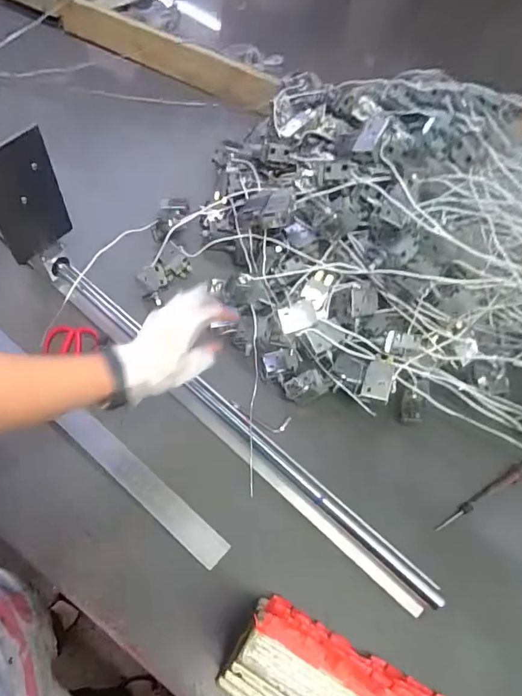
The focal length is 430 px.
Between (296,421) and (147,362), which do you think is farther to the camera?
(296,421)

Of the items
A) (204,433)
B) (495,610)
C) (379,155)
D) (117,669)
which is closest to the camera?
(495,610)

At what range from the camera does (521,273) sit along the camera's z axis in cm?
57.3

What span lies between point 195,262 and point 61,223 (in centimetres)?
20.6

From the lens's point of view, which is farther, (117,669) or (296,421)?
(117,669)

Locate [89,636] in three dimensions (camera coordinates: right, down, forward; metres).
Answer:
(-0.450, 0.764, 0.958)

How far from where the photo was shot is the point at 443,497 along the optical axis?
533mm

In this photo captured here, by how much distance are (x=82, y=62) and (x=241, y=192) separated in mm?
552

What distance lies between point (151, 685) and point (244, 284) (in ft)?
3.099

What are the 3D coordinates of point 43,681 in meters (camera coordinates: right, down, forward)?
(-0.217, 0.335, 0.347)

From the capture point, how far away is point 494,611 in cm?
47.3

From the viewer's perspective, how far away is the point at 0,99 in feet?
2.967

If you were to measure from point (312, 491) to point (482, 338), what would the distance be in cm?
27.5

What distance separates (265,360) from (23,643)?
437 millimetres

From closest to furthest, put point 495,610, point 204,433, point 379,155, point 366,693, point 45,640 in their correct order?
point 366,693
point 45,640
point 495,610
point 379,155
point 204,433

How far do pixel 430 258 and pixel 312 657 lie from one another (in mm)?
450

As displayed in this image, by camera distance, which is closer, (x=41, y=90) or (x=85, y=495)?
(x=85, y=495)

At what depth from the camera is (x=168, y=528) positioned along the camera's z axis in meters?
0.468

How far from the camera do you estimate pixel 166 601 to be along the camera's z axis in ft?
1.393

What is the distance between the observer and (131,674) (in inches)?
35.73

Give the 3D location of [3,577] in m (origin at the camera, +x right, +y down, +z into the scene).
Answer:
(-0.308, 0.274, 0.431)

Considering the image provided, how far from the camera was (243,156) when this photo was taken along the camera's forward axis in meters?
0.727

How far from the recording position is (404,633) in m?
0.437
